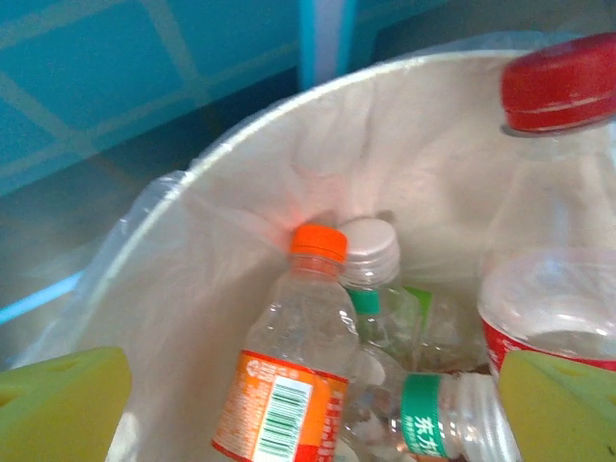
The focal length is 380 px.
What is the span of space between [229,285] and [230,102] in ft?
0.25

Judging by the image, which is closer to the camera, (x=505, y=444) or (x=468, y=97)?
(x=468, y=97)

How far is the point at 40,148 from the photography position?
102 mm

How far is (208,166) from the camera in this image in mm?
105

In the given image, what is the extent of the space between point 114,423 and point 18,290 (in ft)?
0.40

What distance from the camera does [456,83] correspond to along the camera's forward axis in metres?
0.12

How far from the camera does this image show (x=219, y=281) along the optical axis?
152mm

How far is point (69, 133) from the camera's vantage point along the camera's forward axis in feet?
0.33

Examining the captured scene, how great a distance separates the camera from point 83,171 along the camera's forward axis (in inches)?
4.67

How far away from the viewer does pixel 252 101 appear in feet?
0.41

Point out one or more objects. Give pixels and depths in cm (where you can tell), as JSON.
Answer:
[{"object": "clear red-capped bottle", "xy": [558, 81]}, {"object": "white-capped bottle", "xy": [371, 254], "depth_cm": 21.4}, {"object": "bin", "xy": [242, 144], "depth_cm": 10.8}, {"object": "orange-capped bottle", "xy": [290, 386]}]

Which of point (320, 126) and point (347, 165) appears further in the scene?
point (347, 165)

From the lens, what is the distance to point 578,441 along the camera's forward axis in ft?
0.22

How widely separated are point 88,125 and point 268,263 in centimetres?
9.9

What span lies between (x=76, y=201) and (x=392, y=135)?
0.12 m

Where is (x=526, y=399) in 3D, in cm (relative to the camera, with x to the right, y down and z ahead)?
(4.8, 3.7, 8.2)

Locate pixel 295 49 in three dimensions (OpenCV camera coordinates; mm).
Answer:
(-4, -55, 113)

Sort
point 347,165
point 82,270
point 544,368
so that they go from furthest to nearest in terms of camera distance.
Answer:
1. point 82,270
2. point 347,165
3. point 544,368
